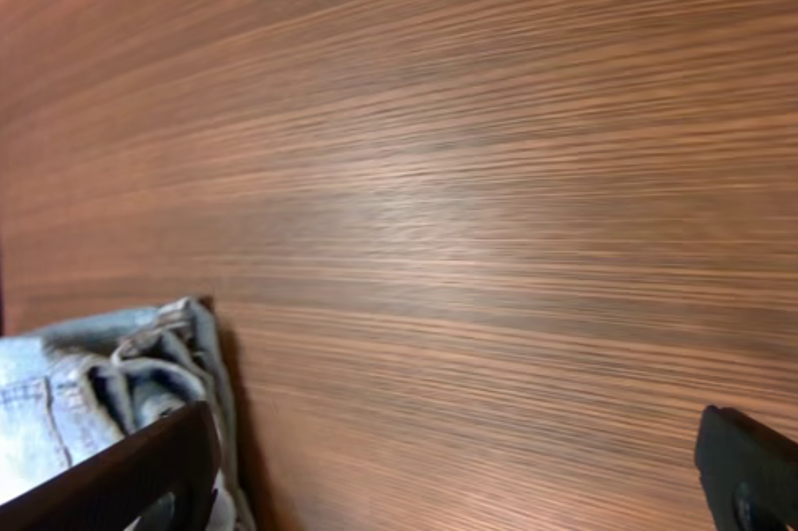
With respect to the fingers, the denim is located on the left.
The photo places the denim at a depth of 256 mm.
